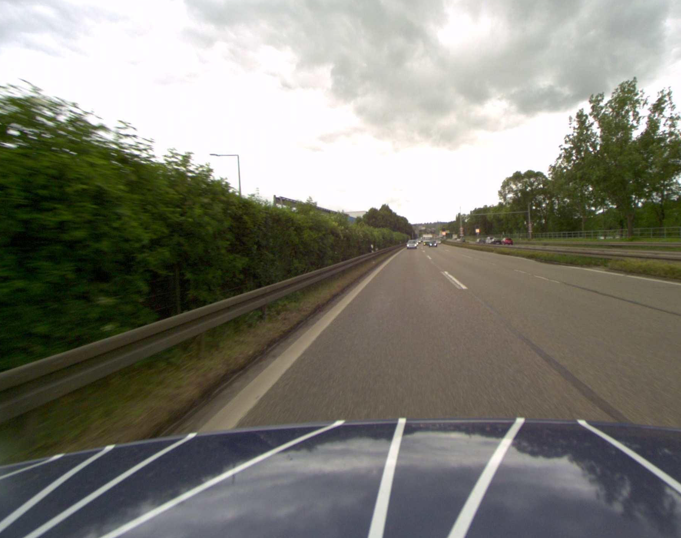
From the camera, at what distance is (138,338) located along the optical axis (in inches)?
200

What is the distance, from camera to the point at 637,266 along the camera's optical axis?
11829mm

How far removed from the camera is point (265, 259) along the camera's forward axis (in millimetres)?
8636

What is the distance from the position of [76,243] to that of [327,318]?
4967 millimetres

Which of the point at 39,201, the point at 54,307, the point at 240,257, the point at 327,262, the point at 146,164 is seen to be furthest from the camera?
the point at 327,262

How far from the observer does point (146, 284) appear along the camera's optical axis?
5.09 meters

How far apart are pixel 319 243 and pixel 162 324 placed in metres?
7.00

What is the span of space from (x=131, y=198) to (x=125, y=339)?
1.70 meters

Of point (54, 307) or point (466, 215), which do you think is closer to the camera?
point (54, 307)

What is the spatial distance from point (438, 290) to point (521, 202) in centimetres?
6763

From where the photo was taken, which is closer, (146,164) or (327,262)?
(146,164)

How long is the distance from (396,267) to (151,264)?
56.6 feet

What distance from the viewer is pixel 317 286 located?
33.7 feet

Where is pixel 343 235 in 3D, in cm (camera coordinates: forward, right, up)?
(1755, 32, 168)

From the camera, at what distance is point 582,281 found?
1155 centimetres

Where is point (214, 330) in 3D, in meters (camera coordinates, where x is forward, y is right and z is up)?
(5.04, -1.58, -0.79)

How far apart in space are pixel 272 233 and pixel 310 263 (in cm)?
306

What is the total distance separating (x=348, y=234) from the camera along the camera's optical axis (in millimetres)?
17972

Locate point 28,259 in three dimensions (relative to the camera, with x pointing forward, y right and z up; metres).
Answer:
(3.79, -2.78, 0.12)

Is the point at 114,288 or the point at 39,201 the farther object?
the point at 114,288

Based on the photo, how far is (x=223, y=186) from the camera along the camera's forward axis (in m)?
7.40

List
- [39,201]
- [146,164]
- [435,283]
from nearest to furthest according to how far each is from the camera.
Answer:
[39,201]
[146,164]
[435,283]

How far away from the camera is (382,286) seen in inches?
507
